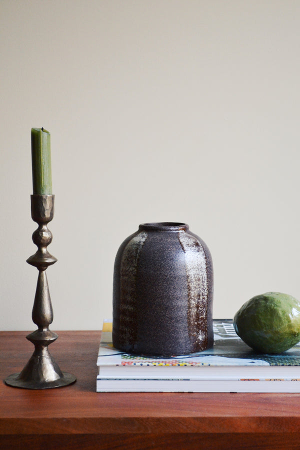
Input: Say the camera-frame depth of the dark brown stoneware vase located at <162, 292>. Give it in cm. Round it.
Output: 86 centimeters
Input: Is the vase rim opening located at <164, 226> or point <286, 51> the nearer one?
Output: the vase rim opening located at <164, 226>
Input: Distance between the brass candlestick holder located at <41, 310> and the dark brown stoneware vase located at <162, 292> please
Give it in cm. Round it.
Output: 14 centimeters
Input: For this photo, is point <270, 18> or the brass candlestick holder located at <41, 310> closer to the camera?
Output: the brass candlestick holder located at <41, 310>
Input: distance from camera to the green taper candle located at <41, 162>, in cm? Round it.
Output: 85 centimeters
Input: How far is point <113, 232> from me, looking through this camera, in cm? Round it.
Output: 117 centimeters
